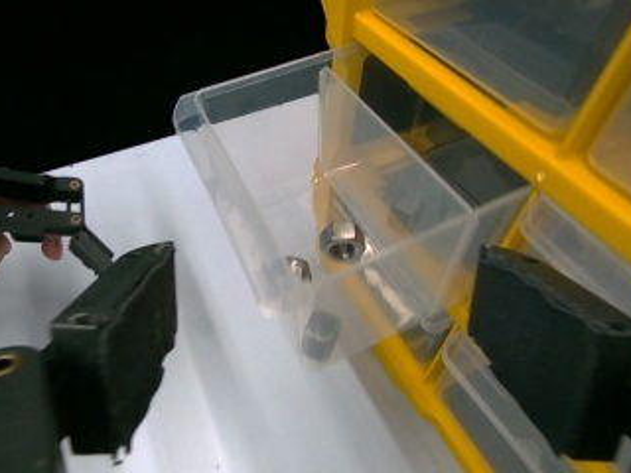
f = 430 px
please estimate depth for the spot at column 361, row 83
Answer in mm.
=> Looks like 237 mm.
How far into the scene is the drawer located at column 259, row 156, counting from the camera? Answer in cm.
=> Approximately 23.8 cm.
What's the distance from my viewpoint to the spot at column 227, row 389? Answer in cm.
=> Looks like 30.6 cm.
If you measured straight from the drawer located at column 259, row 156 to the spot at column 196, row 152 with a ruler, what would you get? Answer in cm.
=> Roughly 6.0 cm.
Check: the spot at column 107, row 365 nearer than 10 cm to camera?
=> yes
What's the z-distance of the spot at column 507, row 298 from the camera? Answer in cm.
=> Roughly 8.8 cm.
